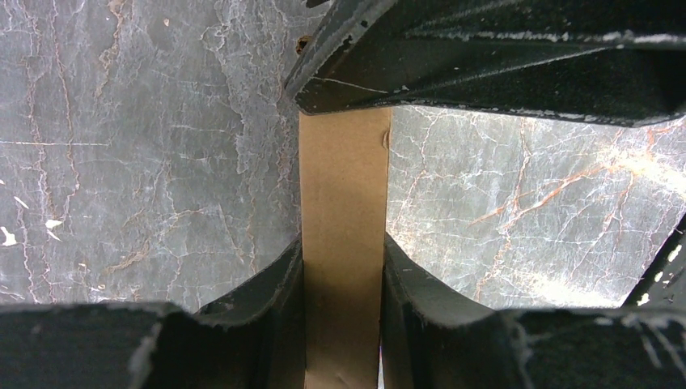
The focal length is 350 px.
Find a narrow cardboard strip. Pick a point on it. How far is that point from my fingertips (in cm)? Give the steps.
Where the fingertips would meet: pixel (343, 239), depth ≈ 14.9 cm
Narrow cardboard strip: pixel (344, 138), depth ≈ 9.5 cm
Forward = object depth - fingertip depth = 9.5 - 14.9 = -5.4 cm
Right of the fingertips ≈ 0.1 cm
Down from the fingertips ≈ -3.4 cm
Straight-line distance = √(forward² + right² + down²) = √((-5.4)² + 0.1² + (-3.4)²) = 6.4 cm
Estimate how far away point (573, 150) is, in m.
0.189
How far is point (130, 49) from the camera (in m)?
0.163
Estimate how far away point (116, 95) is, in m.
0.168
